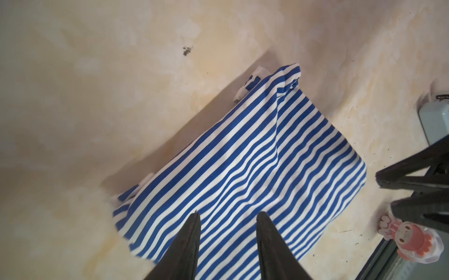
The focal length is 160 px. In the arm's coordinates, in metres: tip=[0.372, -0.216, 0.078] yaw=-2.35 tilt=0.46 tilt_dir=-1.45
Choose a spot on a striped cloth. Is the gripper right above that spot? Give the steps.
Striped cloth: pixel (273, 160)
Spot straight below the gripper: (211, 194)
Offset right in the picture: about 0.064 m
Offset up in the picture: about 0.020 m
Picture right, in the arm's axes = (cos(yaw), sin(yaw)) = (cos(-2.35), sin(-2.35)) = (-0.703, -0.711)
Picture up, in the arm's axes = (-sin(yaw), cos(yaw)) = (0.711, -0.703)
Move = offset right * picture right + offset up * picture up = 0.064 * (-0.703, -0.711) + 0.020 * (0.711, -0.703) = (-0.031, -0.060) m
New position = tip + move = (0.372, -0.216) + (-0.031, -0.060) = (0.341, -0.276) m
Length of the move = sqrt((-0.031)^2 + (-0.060)^2) = 0.068 m
Lined up (within 0.02 m)? 0.068 >= 0.02, so no
